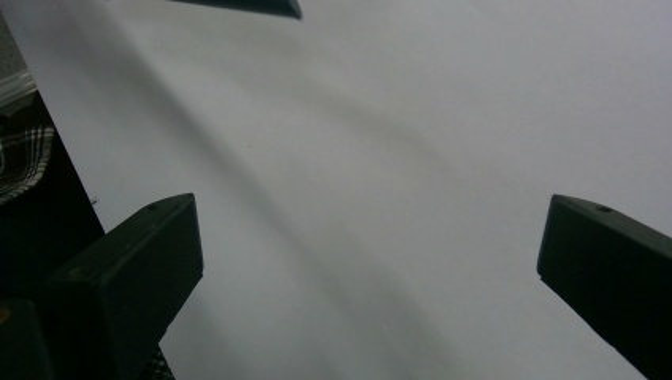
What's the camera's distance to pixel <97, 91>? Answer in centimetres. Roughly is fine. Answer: Approx. 21 cm
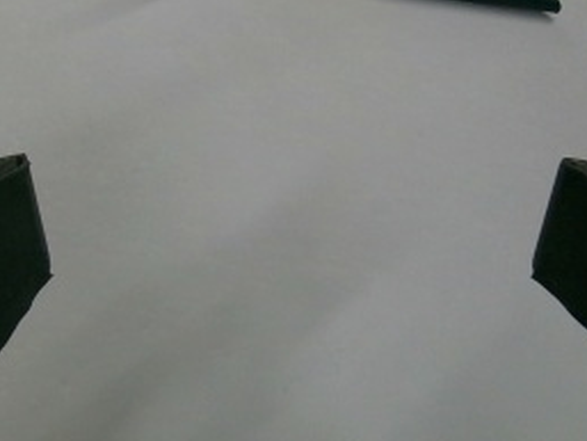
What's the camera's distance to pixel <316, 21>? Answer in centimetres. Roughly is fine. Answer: Approx. 24 cm
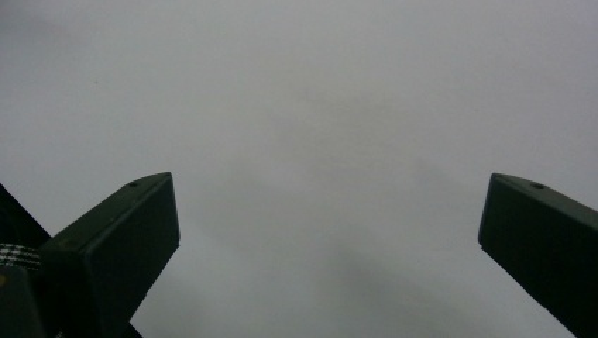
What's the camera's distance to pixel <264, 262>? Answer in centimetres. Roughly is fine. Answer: Approx. 16 cm
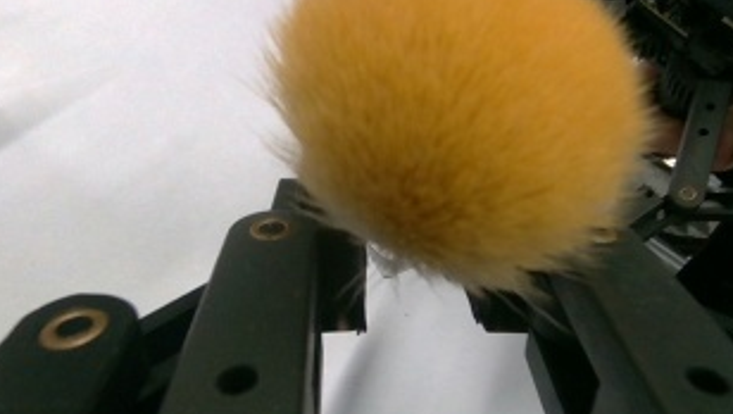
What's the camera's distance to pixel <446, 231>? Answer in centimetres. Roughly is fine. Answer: Approx. 7 cm
